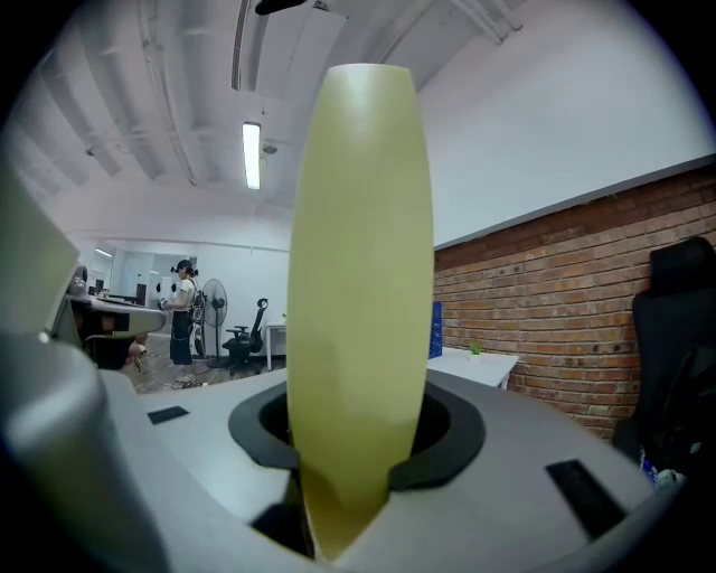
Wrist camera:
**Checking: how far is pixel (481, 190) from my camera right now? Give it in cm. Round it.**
74 cm.

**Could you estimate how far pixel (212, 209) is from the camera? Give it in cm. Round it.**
255 cm.

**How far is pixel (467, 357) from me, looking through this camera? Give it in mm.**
772 mm.

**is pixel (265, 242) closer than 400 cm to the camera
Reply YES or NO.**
YES.

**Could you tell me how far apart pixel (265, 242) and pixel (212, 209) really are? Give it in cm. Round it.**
131 cm.

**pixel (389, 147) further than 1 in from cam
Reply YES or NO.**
YES.

